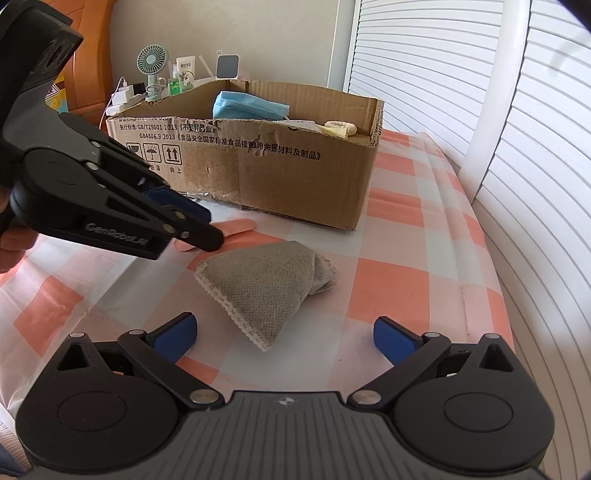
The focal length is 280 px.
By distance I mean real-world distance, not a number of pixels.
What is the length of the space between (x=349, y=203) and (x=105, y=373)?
0.18 m

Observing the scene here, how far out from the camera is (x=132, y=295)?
15.8cm

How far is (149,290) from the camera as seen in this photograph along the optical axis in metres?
0.16

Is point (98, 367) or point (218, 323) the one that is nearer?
point (98, 367)

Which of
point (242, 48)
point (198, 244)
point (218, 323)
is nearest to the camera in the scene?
point (218, 323)

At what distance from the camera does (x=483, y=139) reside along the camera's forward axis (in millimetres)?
283

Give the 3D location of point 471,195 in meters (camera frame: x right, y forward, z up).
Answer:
(0.264, 0.328, 0.082)

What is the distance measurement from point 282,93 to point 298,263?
12.98 inches

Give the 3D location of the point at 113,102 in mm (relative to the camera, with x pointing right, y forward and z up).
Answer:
(-547, 637, 470)

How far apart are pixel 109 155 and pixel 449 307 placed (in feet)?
0.80

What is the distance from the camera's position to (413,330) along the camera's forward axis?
15.1 cm

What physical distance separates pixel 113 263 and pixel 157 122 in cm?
11.8

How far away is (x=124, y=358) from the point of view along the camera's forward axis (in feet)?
0.26

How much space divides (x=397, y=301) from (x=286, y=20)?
3.318 feet

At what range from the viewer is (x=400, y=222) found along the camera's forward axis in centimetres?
23.0

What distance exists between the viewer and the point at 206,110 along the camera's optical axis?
36.1 cm

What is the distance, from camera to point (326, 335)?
149 millimetres

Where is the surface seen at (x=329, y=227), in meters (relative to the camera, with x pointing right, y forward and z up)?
(0.033, 0.219, 0.020)

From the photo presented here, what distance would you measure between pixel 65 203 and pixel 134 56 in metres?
1.05

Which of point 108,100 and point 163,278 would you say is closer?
point 163,278

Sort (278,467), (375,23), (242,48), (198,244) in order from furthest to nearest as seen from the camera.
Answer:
(242,48), (375,23), (198,244), (278,467)

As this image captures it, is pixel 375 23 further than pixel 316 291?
Yes

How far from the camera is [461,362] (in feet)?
0.26
